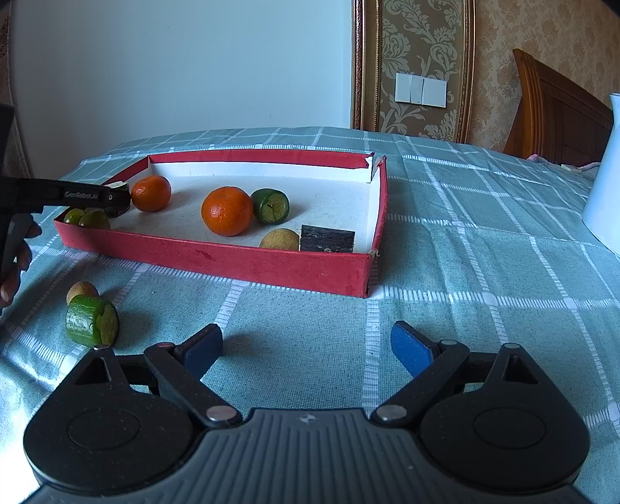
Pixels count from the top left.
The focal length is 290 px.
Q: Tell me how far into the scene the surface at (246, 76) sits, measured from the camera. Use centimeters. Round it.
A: ~73 cm.
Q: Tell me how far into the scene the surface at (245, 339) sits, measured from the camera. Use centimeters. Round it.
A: ~16 cm.
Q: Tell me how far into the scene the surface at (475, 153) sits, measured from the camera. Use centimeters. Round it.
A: ~49 cm.
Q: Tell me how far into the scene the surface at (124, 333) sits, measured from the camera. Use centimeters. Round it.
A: ~16 cm.
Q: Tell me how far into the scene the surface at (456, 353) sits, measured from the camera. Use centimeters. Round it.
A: ~8 cm.
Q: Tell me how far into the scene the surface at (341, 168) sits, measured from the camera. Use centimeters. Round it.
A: ~32 cm.
